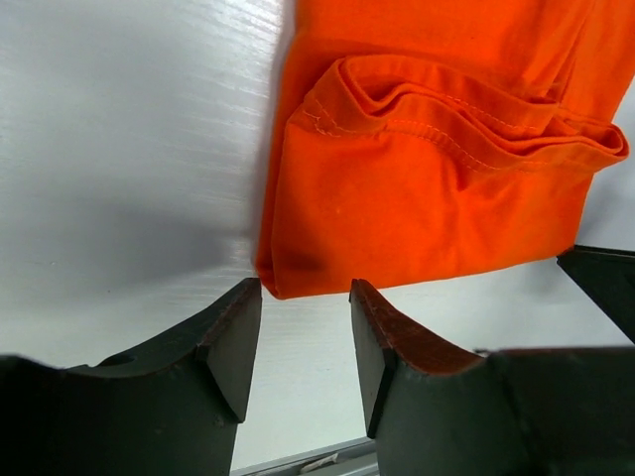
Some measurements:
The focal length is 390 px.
- Can you measure the point at x=505, y=130 to the point at x=121, y=251 (cm)? Answer in JSON.
- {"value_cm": 16.2}
- Has the point at x=614, y=320 got more than 16 cm of space between it and the camera? Answer in JSON.
- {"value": true}
- What depth does the camera see the point at x=505, y=130 at (cm)? Answer in JSON.
- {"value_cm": 16.7}
- i need the depth for the point at x=332, y=253
(in cm) Answer in JSON.
- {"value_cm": 16.1}
